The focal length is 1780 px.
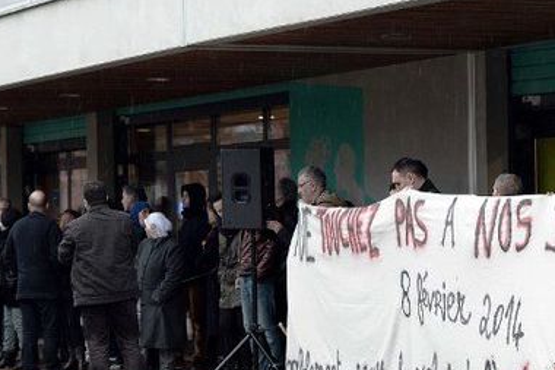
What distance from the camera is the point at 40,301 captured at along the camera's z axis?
1721cm

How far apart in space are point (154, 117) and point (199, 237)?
17.7 ft

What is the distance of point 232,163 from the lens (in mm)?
15021

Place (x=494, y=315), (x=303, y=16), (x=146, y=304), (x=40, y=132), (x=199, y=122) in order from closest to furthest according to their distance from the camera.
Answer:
1. (x=494, y=315)
2. (x=303, y=16)
3. (x=146, y=304)
4. (x=199, y=122)
5. (x=40, y=132)

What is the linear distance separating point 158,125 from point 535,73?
25.5 feet

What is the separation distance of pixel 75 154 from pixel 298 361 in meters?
11.5

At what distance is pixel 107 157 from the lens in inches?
922

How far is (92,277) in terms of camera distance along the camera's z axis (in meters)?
13.9

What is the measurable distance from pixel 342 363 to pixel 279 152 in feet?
21.3

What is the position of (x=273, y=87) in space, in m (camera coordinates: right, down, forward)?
(-0.04, -1.08, 19.66)

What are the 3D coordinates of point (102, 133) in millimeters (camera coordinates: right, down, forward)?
(-2292, -671, 23427)

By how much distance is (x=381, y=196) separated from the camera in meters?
17.8

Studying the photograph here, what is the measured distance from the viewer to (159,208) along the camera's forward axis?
59.0ft

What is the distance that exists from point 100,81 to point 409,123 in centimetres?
363

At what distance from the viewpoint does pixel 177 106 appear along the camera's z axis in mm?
21817

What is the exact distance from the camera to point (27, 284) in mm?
17186

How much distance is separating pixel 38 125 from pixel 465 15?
518 inches

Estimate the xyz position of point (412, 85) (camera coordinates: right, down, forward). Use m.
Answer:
(1.32, -0.97, 17.40)

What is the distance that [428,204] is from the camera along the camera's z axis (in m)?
12.4

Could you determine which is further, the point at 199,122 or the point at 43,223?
the point at 199,122

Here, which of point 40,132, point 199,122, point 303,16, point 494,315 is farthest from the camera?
point 40,132

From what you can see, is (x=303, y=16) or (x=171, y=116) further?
(x=171, y=116)

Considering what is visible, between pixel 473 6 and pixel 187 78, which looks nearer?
pixel 473 6
